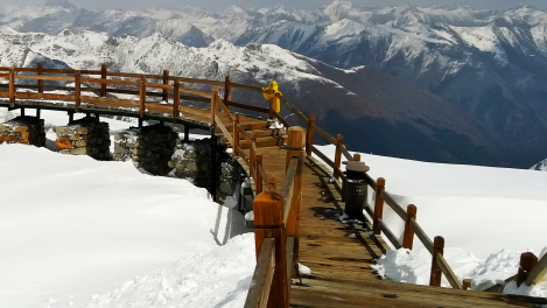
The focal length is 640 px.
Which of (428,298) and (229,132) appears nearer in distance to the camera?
(428,298)

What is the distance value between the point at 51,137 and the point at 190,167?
47.4ft

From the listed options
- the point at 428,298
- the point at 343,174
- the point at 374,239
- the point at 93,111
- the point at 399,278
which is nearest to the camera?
the point at 428,298

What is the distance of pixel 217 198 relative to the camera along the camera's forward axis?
776 inches

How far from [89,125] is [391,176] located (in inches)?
402

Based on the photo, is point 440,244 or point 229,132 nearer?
point 440,244

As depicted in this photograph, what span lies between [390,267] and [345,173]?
3.31 meters

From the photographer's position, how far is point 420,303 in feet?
18.0

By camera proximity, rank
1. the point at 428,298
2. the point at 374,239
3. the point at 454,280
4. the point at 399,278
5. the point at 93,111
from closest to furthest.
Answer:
the point at 428,298 → the point at 454,280 → the point at 399,278 → the point at 374,239 → the point at 93,111

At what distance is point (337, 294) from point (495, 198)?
43.5 ft

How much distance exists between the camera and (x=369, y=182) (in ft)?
37.3

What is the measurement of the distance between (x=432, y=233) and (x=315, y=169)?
299 cm

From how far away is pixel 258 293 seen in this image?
283cm

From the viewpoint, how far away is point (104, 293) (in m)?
8.12

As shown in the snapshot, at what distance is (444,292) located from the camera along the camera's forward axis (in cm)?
584

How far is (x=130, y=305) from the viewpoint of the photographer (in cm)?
743

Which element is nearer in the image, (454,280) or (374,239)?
(454,280)

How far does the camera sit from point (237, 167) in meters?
18.5

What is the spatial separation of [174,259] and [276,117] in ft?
30.5

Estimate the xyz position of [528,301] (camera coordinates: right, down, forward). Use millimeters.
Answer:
(2020, 1187, 5761)

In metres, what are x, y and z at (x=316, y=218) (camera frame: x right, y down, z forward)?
(0.69, 1.11, 11.54)

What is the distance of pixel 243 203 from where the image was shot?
1760cm

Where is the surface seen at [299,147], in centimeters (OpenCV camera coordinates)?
(23, -7, 664)
